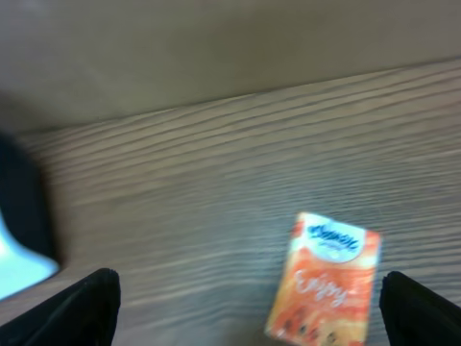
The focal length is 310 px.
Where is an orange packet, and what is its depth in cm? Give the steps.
Position in the image: (318, 317)
Opposite edges: (284, 273), (370, 297)
Size in the image = √((370 − 284)² + (297 − 273)²) = 89 px
True size ≈ 5.3 cm
Distance from the camera = focal length × true size ÷ size in the image = 310 × 5.3 ÷ 89 = 18.5 cm
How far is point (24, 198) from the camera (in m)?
0.227
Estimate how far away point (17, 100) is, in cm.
24.8
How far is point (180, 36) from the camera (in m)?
0.208
